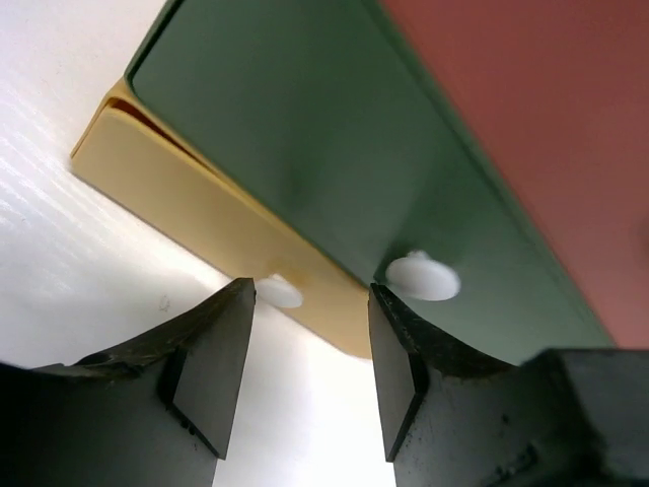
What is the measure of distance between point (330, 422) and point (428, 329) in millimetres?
165

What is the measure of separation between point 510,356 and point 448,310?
4.1cm

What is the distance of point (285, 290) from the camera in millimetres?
176

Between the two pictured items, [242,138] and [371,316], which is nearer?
[242,138]

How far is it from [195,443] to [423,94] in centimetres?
8.9

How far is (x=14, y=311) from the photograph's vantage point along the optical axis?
0.145 meters

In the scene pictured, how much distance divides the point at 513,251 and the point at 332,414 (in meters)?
0.168

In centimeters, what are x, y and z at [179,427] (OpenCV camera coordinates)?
(-2.8, 3.5, 7.7)

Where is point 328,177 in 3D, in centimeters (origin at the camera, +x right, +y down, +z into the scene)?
(0.1, -2.0, 11.4)

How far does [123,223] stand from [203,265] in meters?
0.041

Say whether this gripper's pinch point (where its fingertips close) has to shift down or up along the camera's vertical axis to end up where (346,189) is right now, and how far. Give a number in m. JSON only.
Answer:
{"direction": "up", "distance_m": 0.033}

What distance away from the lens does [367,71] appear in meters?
0.082

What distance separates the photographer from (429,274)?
0.423ft

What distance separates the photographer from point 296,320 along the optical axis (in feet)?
0.740

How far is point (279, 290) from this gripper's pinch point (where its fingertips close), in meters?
0.032

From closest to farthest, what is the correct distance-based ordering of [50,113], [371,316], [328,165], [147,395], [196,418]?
[147,395], [196,418], [328,165], [371,316], [50,113]

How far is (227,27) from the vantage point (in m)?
0.085

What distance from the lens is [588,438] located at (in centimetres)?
3.2

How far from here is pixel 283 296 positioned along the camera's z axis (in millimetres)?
184

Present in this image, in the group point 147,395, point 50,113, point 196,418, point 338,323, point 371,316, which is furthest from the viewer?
point 338,323

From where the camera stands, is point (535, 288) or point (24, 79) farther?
point (24, 79)

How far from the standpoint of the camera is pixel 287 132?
10.4cm

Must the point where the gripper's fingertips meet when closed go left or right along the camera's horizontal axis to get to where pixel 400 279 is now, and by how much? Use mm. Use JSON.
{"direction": "right", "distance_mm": 32}

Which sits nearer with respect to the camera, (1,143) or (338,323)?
(1,143)

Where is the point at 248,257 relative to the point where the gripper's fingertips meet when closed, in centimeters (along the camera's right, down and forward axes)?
(-2.7, -1.2, 2.3)

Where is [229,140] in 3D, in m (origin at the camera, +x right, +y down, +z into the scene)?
(-0.027, -0.031, 0.115)

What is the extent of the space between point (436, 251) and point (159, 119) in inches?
3.65
